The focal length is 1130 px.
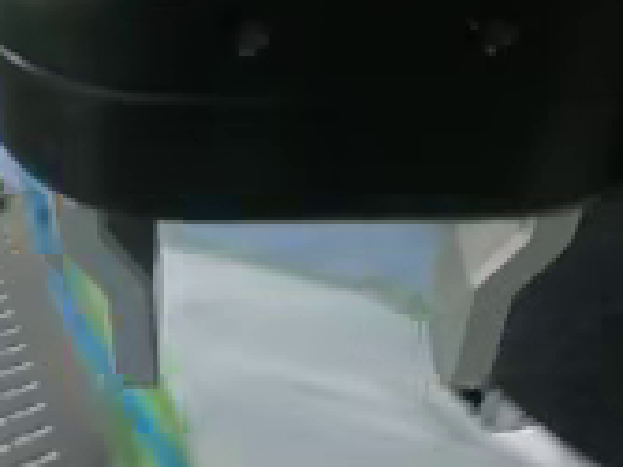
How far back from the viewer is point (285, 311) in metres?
0.753

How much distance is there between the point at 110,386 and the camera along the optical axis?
52.8 cm

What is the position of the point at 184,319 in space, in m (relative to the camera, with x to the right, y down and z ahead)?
(-0.074, 0.050, 0.658)

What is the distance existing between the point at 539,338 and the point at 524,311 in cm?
2.3

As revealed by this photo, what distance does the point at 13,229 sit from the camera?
694 millimetres

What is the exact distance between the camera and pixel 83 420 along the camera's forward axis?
486mm

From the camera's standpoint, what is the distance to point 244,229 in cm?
98.9

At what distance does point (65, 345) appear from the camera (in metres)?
0.553

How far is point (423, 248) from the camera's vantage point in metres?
1.039

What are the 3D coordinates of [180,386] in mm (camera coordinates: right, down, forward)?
(-66, 77, 565)

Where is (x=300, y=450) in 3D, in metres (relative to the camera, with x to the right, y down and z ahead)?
(-0.005, 0.107, 0.558)

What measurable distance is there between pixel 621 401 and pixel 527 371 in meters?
0.080

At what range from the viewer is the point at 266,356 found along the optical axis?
0.658 metres

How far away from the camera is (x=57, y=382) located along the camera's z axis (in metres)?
0.511
